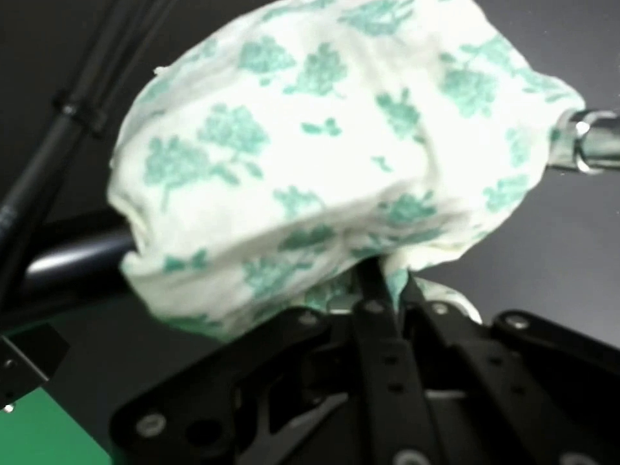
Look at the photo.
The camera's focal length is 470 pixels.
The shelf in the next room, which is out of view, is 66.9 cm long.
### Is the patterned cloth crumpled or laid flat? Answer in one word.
Crumpled

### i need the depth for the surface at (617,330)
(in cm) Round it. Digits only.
36

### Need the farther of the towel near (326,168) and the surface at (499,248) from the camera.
surface at (499,248)

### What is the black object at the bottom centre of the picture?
A robot gripper

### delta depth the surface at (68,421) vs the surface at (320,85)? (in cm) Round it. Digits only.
23

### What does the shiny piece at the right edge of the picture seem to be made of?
It seems to be made of metal.

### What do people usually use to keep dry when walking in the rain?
An umbrella or a raincoat

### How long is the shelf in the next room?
66.9 cm

